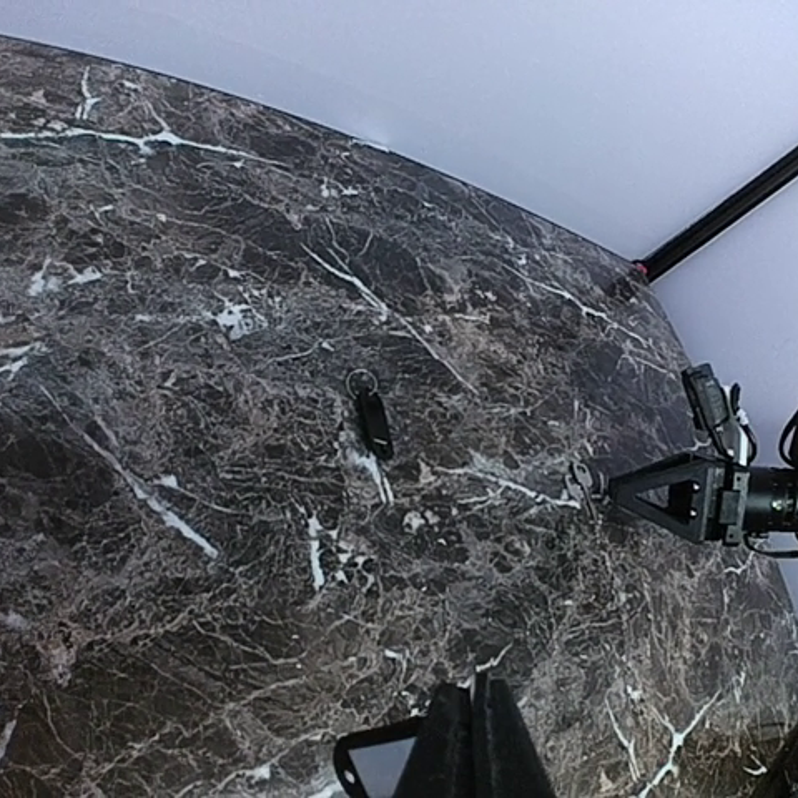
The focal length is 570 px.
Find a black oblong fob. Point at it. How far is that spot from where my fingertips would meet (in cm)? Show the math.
Where the fingertips would meet: at (473, 703), depth ≈ 9.2 cm
Black oblong fob: at (368, 399), depth ≈ 35.1 cm
Forward = object depth - fingertip depth = 35.1 - 9.2 = 25.9 cm
Right of the fingertips ≈ -5.9 cm
Down from the fingertips ≈ -5.5 cm
Total distance = sqrt(forward^2 + right^2 + down^2) = sqrt(25.9^2 + (-5.9)^2 + (-5.5)^2) = 27.1 cm
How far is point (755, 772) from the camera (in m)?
0.430
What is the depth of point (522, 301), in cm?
55.4
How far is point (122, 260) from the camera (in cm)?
27.8
